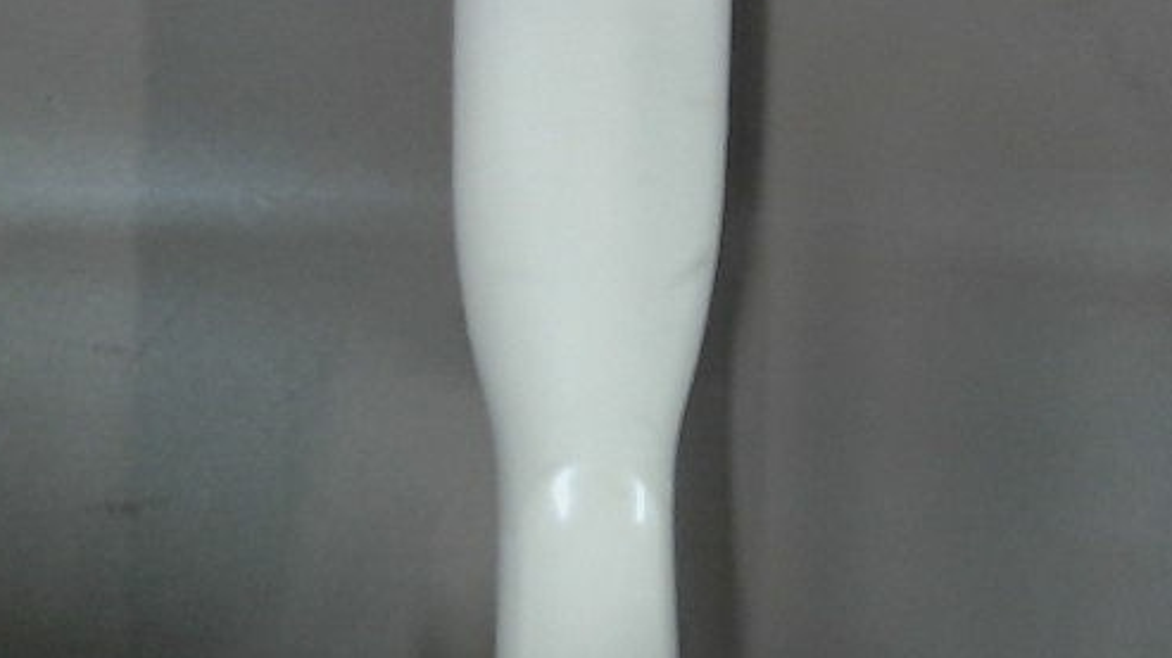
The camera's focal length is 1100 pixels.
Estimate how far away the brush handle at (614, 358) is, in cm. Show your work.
Physical span ≈ 3.0 cm
Opposite edges: (476, 356), (695, 360)
Apparent span = √((695 - 476)² + (360 - 356)²) = 219 px
Distance from the camera = focal length · physical span / apparent span = 1100 · 3.0 / 219 = 15.1 cm
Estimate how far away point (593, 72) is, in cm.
14.4
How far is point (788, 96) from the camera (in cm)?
20.8
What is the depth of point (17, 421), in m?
0.194
